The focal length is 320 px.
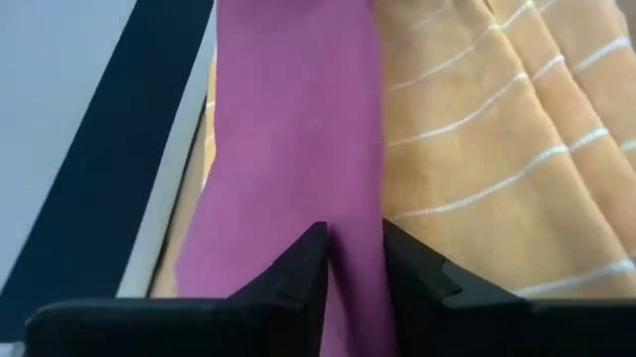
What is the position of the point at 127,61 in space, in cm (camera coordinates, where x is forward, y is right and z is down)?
(25.2, -15.2, -9.5)

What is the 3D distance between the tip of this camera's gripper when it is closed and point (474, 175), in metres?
0.061

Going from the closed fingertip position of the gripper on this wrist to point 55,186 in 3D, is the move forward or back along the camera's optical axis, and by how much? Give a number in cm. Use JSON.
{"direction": "forward", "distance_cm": 9.6}

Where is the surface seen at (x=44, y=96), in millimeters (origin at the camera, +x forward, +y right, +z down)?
(201, -175, -54)

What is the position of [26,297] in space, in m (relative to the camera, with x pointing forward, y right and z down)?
(0.195, -0.180, 0.070)

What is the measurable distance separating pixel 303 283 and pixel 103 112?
240 mm

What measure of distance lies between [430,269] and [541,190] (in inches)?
2.70

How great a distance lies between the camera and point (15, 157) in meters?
0.188

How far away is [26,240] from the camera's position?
0.639 feet

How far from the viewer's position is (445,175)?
0.457 feet

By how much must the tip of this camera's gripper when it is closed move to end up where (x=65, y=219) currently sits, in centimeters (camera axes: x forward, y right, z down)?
(10.2, -18.0, 0.6)

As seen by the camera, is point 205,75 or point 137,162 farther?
point 205,75

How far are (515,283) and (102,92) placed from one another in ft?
0.908

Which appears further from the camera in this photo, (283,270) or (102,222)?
(102,222)

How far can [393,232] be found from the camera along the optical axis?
0.096 m

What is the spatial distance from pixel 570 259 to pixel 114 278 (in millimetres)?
272

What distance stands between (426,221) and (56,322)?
0.412 feet

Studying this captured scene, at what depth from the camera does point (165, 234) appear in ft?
0.906

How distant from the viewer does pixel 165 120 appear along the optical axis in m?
0.281

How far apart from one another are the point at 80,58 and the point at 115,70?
0.078 feet

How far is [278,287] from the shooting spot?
0.207ft

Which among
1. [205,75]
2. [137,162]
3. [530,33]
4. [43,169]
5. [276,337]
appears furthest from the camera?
[205,75]

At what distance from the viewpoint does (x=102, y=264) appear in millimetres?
230

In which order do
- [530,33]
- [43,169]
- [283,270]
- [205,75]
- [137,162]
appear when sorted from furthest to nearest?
[205,75] → [137,162] → [43,169] → [530,33] → [283,270]

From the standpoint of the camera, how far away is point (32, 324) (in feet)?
0.119

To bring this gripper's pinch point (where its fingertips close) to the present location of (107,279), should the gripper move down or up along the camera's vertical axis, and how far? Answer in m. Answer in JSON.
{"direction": "down", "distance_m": 0.052}

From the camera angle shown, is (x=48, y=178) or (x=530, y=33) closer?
(x=530, y=33)
